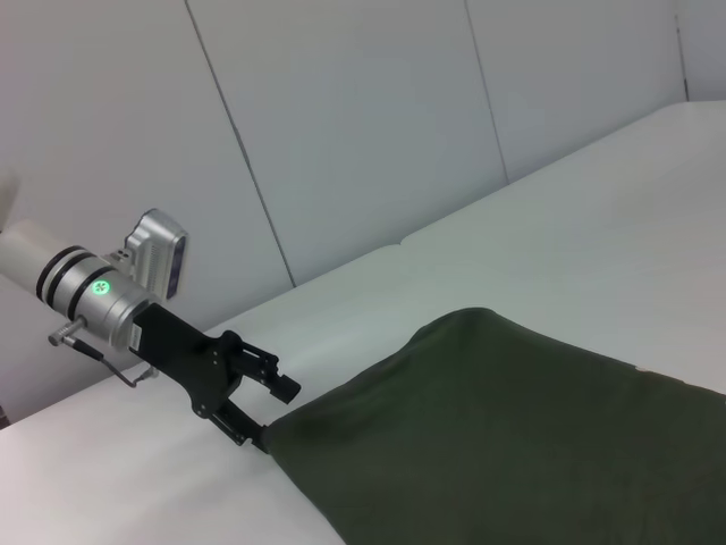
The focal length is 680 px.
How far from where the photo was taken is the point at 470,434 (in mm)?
496

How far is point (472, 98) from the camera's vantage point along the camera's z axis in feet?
3.368

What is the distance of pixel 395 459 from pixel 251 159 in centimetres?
53.4

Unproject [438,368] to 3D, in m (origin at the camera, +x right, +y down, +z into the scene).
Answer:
(0.059, 0.081, 0.593)

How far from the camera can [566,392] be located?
1.663ft

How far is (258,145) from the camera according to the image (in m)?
0.911

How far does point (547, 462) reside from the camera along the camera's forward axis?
17.44 inches

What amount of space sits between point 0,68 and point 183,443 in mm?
466

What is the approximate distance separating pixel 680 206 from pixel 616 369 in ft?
1.085

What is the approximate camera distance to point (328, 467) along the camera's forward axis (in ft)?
1.669

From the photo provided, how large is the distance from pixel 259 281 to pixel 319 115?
9.54 inches

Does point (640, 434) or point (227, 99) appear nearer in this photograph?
point (640, 434)

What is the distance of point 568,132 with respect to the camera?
1107 mm

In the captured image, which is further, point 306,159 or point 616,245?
point 306,159

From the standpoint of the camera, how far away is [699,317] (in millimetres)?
545

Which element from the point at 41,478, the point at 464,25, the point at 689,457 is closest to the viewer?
the point at 689,457

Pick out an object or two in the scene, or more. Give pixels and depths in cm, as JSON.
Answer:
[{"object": "shirt", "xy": [511, 432], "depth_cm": 48.3}]

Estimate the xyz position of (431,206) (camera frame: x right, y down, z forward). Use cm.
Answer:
(9.3, -10.4, 104.3)
